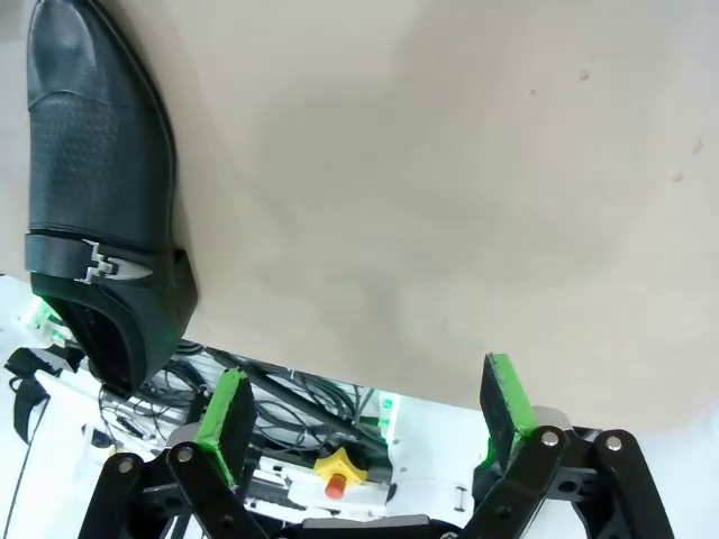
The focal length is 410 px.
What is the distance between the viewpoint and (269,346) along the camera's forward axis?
13.45 inches

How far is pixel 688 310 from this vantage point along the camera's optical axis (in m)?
0.227

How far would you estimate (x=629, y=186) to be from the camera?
18.2 centimetres

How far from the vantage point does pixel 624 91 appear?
5.88 inches

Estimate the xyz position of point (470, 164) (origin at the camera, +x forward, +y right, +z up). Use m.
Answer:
(0.197, 0.056, 0.059)

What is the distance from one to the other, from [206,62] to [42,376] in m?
1.113

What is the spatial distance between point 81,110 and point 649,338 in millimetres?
401

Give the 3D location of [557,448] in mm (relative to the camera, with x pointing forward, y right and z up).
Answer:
(85, 48, -41)

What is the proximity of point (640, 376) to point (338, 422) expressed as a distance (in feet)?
1.656

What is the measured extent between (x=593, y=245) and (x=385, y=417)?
0.452 m

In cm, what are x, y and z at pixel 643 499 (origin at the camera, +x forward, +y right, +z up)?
(6.5, 6.3, -4.9)

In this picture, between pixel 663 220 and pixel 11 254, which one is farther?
pixel 11 254

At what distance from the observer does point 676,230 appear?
0.622 feet

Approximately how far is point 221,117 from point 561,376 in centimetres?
30.8

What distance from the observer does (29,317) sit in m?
0.584

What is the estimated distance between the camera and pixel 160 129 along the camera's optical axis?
20.2 cm

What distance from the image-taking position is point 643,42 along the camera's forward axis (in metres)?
0.130

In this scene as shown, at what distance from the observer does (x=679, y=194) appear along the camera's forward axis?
175mm

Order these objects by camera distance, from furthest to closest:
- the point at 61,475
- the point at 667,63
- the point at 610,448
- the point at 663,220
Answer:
the point at 61,475
the point at 663,220
the point at 667,63
the point at 610,448

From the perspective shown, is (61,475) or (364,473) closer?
(364,473)

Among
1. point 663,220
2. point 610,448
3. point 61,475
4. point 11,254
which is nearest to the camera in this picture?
point 610,448

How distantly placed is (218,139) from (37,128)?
115 millimetres

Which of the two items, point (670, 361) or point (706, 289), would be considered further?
point (670, 361)
